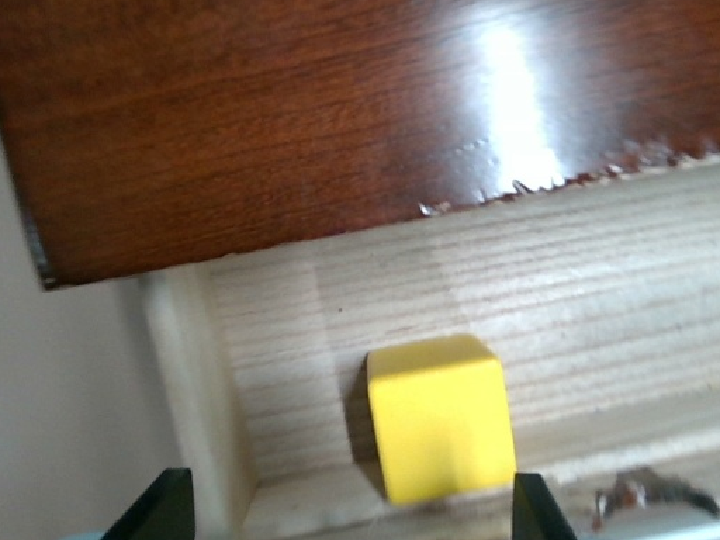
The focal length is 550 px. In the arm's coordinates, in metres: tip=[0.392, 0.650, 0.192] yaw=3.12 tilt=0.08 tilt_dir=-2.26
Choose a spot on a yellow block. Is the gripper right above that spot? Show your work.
Yellow block: at (436, 390)
Where the gripper would land: (360, 408)
Gap right in the picture ~ 0.029 m
Gap up in the picture ~ 0.021 m
Picture right, in the arm's axes = (cos(yaw), sin(yaw)) = (cos(3.12), sin(3.12)) = (-1.000, 0.022)
Picture up, in the arm's axes = (-sin(yaw), cos(yaw)) = (-0.022, -1.000)
Move = gap right * picture right + gap up * picture up = 0.029 * (-1.000, 0.022) + 0.021 * (-0.022, -1.000) = (-0.029, -0.020) m
New position = tip + move = (0.392, 0.650) + (-0.029, -0.020) = (0.363, 0.630) m
Distance to move = sqrt((-0.029)**2 + (-0.020)**2) = 0.035 m
Lined up (within 0.02 m)? 0.035 >= 0.02, so no
